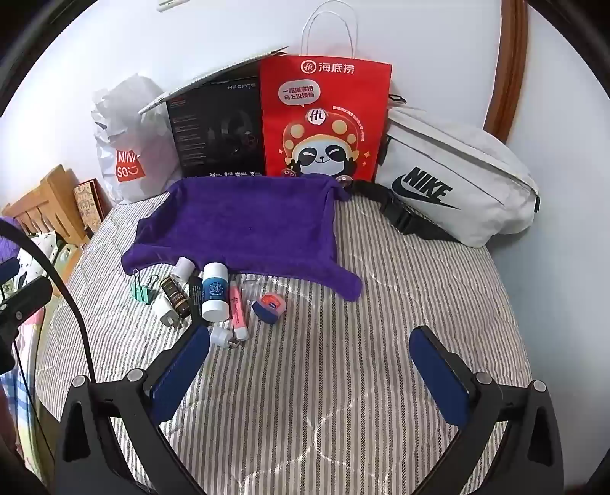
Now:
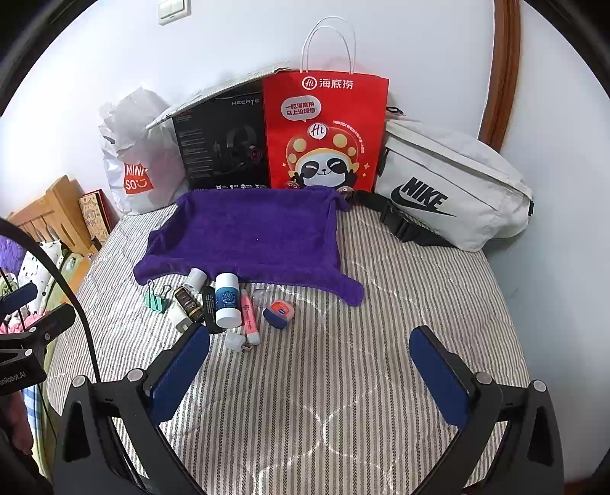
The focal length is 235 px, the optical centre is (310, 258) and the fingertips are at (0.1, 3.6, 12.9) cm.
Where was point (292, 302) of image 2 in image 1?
[284, 295]
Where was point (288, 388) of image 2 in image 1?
[278, 389]
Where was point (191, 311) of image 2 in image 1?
[177, 303]
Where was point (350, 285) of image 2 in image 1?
[347, 278]
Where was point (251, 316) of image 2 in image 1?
[240, 309]
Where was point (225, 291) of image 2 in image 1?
[213, 281]
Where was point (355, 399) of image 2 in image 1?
[350, 403]
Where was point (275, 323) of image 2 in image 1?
[265, 317]
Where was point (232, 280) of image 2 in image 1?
[221, 271]
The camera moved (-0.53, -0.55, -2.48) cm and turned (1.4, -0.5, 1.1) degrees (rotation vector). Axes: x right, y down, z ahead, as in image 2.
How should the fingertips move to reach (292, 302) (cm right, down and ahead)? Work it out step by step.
Same point in image 1: (284, 295)
Lens distortion: small
Corrected for the turn = (284, 295) rotated by (-1.4, 0.5, -1.1) degrees = (287, 301)
Shift in x = 287 − 292 = -5 px, too small to triangulate
Depth ≈ 33.9 cm
Right of the camera = (x − centre x) × depth / focal length = (292 − 310) × 33.9 / 235 = -2.6 cm
Down from the camera = (y − centre y) × depth / focal length = (302 − 258) × 33.9 / 235 = 6.3 cm
Offset = (right, down, depth) − fingertips = (-2.6, 6.3, 33.9) − (0.1, 3.6, 12.9) = (-2.7, 2.7, 21.0) cm
Is that point where the fingertips would close? no
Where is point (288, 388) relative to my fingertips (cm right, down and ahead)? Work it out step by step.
Same point in image 1: (278, 389)
Lens distortion: too large to triangulate
Depth ≈ 25.4 cm
Right of the camera ≈ -2.6 cm
Down from the camera ≈ 15.9 cm
Offset = (right, down, depth) − fingertips = (-2.6, 15.9, 25.4) − (0.1, 3.6, 12.9) = (-2.7, 12.3, 12.5) cm
Is that point where the fingertips would close? no
